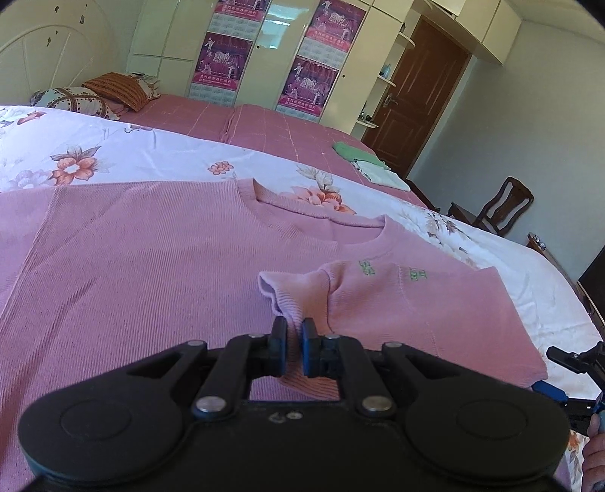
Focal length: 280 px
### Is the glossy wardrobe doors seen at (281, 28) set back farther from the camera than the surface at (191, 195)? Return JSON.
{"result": true}

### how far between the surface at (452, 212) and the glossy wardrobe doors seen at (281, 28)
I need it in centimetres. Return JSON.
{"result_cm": 209.7}

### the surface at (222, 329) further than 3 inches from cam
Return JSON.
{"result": true}

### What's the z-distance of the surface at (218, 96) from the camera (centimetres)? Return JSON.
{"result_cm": 191.9}

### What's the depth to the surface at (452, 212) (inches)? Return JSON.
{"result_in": 86.8}

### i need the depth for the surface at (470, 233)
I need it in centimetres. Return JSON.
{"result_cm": 46.3}

